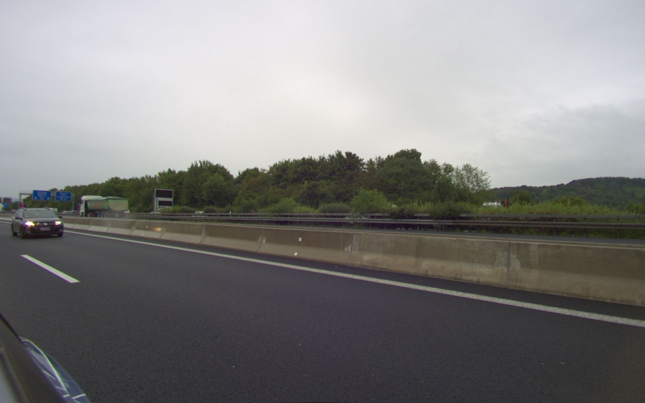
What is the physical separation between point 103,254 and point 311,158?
60.9 m

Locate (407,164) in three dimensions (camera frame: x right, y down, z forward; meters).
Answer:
(14.93, -5.77, 55.60)

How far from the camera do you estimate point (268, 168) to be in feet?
255

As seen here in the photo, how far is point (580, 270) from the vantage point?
17.7 feet

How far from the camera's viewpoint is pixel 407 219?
79.8 ft

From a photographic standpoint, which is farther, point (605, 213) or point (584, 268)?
point (605, 213)

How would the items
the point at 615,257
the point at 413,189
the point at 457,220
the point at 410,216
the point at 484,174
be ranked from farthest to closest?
the point at 484,174 > the point at 413,189 > the point at 410,216 > the point at 457,220 > the point at 615,257

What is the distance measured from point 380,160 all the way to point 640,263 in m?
60.8

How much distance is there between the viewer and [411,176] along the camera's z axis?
54.0 metres

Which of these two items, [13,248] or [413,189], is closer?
[13,248]

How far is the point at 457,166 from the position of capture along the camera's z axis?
64206 millimetres

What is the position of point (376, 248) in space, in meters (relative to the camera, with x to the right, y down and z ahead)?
(1.40, 1.10, 7.94)

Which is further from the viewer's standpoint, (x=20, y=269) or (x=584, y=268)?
(x=20, y=269)

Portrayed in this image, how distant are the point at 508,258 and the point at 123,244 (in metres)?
14.0

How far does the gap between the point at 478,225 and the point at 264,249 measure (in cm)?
1565

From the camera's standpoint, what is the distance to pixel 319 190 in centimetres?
5968

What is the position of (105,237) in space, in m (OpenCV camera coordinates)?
(-11.05, 1.89, 17.53)

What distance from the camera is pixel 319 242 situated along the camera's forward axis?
9070mm

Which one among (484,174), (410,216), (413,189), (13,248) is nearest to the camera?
(13,248)

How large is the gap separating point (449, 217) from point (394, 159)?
38639mm

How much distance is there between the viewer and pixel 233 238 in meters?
11.6

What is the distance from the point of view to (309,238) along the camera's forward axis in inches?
366

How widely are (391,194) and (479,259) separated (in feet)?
155
